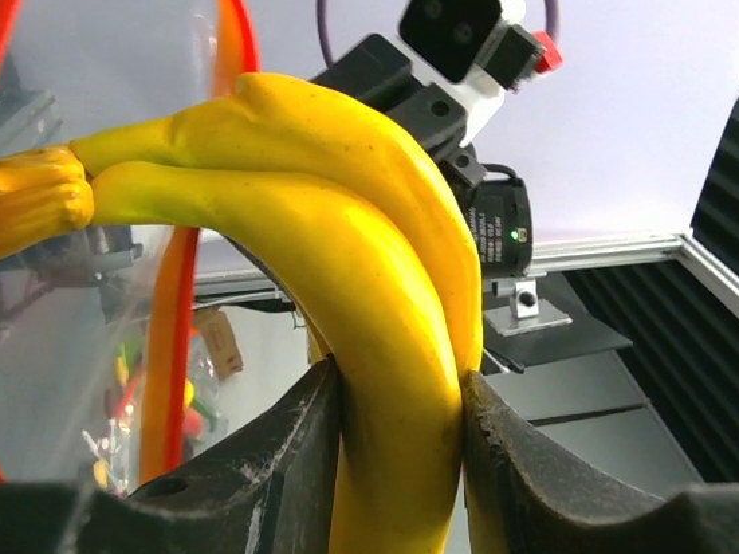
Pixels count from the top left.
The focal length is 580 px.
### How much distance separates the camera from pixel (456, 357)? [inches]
5.0 in

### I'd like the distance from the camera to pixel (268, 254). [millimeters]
114 mm

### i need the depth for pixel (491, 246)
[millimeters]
303 mm

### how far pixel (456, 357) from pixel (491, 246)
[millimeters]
184 mm

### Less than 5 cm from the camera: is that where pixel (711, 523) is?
Yes

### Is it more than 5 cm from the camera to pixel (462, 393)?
Yes

